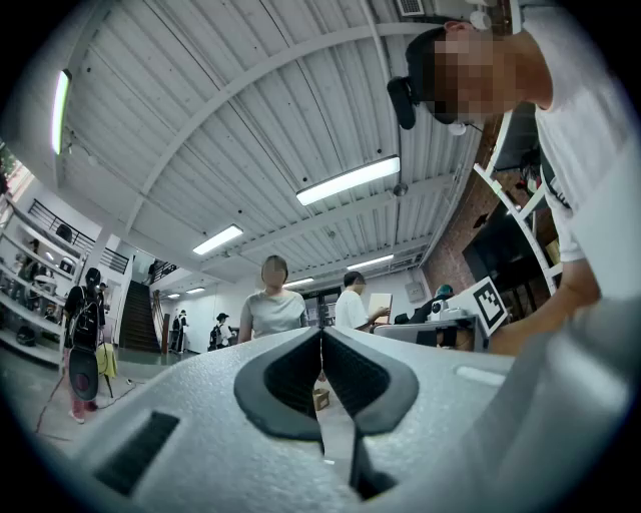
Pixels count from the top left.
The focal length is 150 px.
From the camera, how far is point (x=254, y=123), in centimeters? 124.0 centimeters.
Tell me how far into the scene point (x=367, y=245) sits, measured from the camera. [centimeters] 392.5 centimeters.
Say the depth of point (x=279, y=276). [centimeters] 108.1 centimeters.
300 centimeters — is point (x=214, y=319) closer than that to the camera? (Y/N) N.
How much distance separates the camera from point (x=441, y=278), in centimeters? 357.6 centimeters.
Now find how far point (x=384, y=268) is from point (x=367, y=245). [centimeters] 146.1 centimeters.
